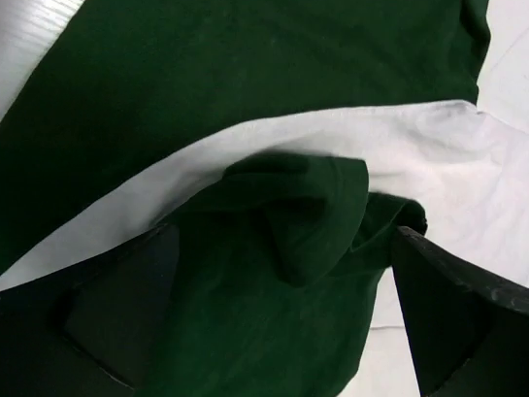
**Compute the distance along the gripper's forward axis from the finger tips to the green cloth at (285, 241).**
0.038 meters in the pointing direction.

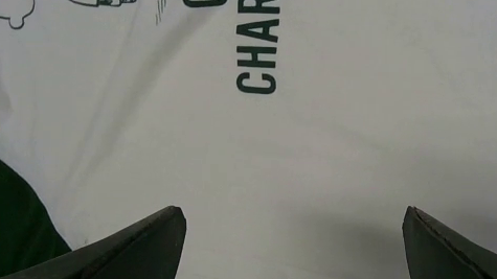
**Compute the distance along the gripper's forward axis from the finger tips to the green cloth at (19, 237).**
0.104 meters in the pointing direction.

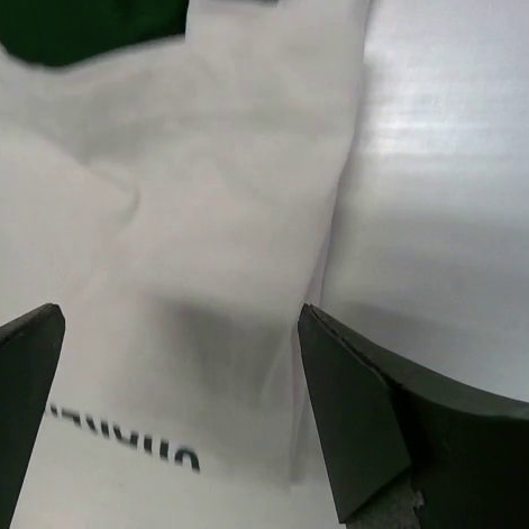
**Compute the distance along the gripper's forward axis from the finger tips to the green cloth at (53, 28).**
0.152 meters in the pointing direction.

